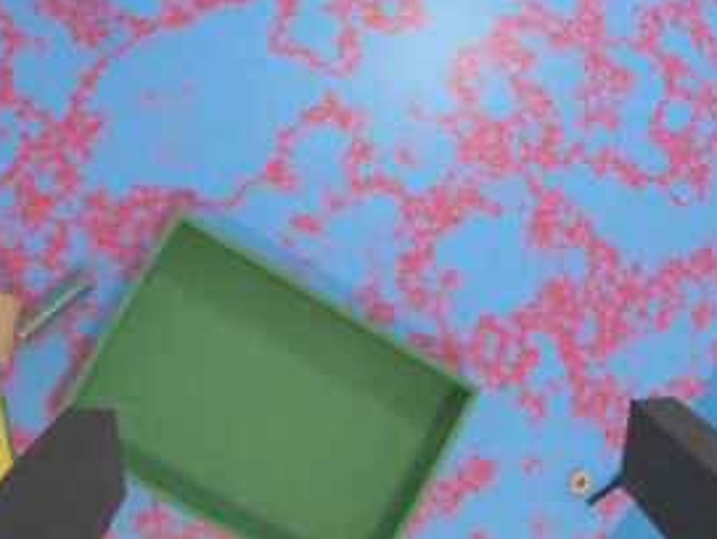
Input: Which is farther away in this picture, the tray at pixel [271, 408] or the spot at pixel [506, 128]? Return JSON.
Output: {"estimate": "spot at pixel [506, 128]"}
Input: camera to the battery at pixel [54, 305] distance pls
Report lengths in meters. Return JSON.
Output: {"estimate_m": 0.343}
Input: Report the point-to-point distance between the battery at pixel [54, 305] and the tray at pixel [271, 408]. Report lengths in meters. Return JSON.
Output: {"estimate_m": 0.137}
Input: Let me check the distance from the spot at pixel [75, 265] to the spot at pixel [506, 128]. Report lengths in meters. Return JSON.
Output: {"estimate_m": 0.288}
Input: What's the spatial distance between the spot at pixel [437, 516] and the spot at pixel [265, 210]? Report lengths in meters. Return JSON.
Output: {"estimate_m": 0.213}
